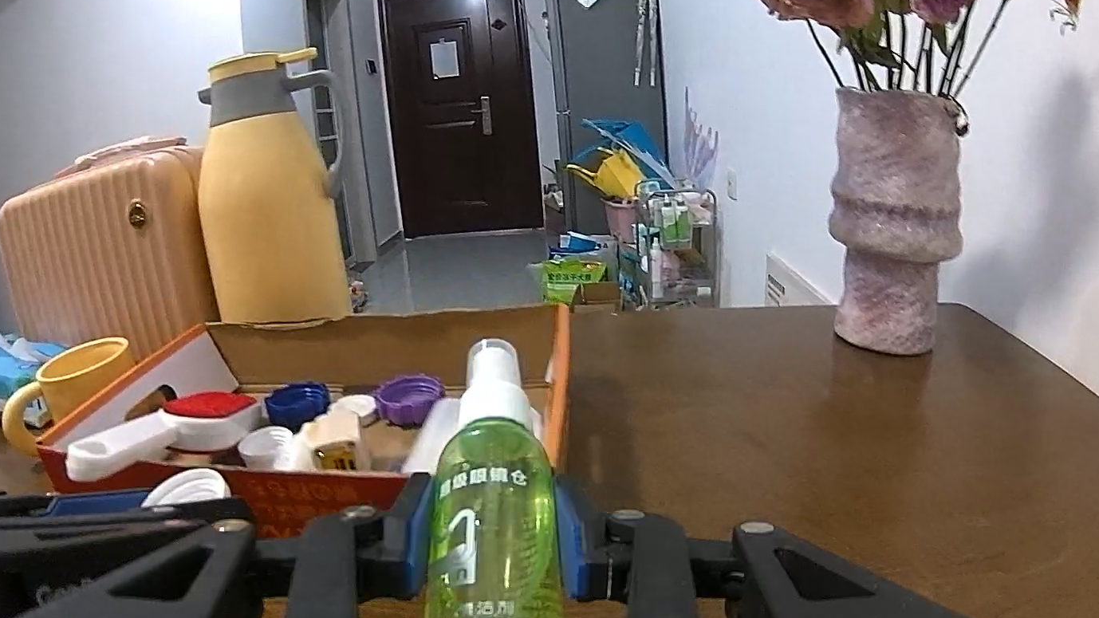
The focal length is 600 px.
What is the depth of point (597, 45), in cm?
266.5
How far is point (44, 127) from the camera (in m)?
2.582
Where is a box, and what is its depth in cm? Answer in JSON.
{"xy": [352, 352], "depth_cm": 48.8}
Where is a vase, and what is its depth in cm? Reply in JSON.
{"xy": [897, 190], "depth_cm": 40.2}
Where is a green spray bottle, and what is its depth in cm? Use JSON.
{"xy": [494, 594], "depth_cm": 10.4}
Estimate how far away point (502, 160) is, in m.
4.479
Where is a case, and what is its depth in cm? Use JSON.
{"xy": [100, 249], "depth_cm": 52.4}
